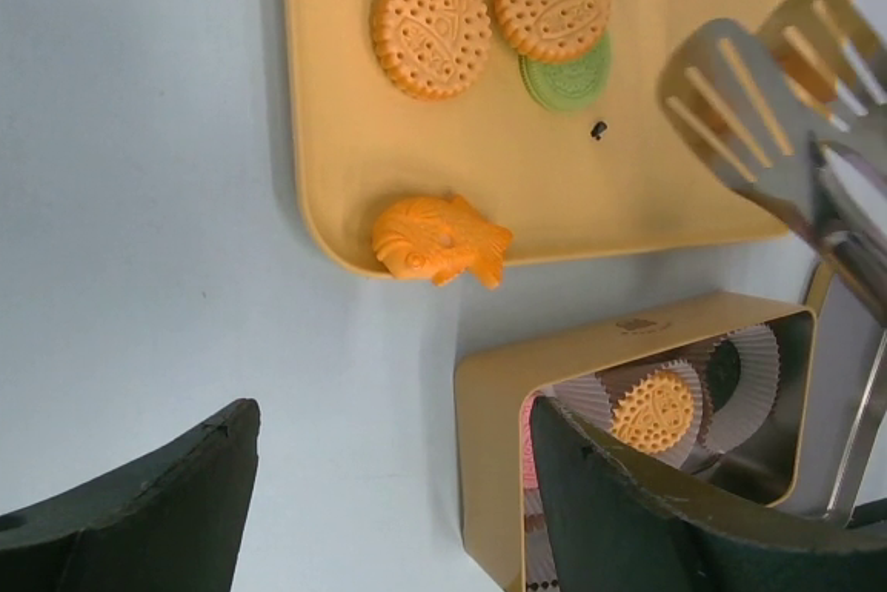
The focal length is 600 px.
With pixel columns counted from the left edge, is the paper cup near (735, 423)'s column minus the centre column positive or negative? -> Positive
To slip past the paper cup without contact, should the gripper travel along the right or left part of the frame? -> Left
